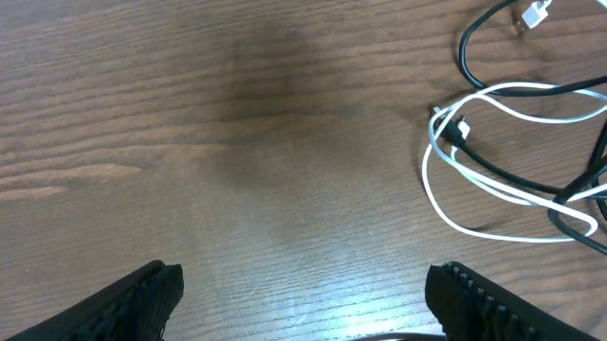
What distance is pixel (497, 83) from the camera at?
24.8 cm
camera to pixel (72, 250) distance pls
23.8 cm
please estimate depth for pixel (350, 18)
25.4 cm
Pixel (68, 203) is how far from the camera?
24.1 cm
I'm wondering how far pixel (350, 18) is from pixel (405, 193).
15.0 cm
